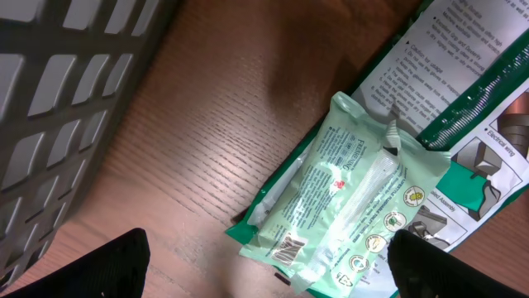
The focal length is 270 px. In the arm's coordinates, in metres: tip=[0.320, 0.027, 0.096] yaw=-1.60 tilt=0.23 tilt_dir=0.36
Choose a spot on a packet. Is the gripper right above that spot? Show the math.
Packet: at (368, 175)
Where the gripper would land: (277, 159)
Gap right in the image ~ 0.055 m
Gap up in the image ~ 0.003 m
Image right, in the arm's axes = (cos(yaw), sin(yaw)) = (cos(-1.60), sin(-1.60)) = (-0.029, -1.000)
Image up, in the arm's axes = (-sin(yaw), cos(yaw)) = (1.000, -0.029)
Move = gap right * image right + gap up * image up = 0.055 * (-0.029, -1.000) + 0.003 * (1.000, -0.029) = (0.001, -0.055) m
Target = tip + move = (0.320, 0.027) + (0.001, -0.055) = (0.321, -0.028) m
Distance to move = sqrt(0.001**2 + (-0.055)**2) = 0.055 m
Lined up (within 0.02 m)? 0.055 >= 0.02, so no
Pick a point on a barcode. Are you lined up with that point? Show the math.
Barcode: at (285, 253)
Where the gripper would land: (277, 159)
Gap right in the image ~ 0.008 m
Gap up in the image ~ -0.057 m
Image right, in the arm's axes = (cos(yaw), sin(yaw)) = (cos(-1.60), sin(-1.60)) = (-0.029, -1.000)
Image up, in the arm's axes = (-sin(yaw), cos(yaw)) = (1.000, -0.029)
Move = gap right * image right + gap up * image up = 0.008 * (-0.029, -1.000) + (-0.057) * (1.000, -0.029) = (-0.057, -0.006) m
Target = tip + move = (0.320, 0.027) + (-0.057, -0.006) = (0.263, 0.021) m
Distance to move = sqrt((-0.057)**2 + (-0.006)**2) = 0.057 m
Lined up (within 0.02 m)? 0.057 >= 0.02, so no
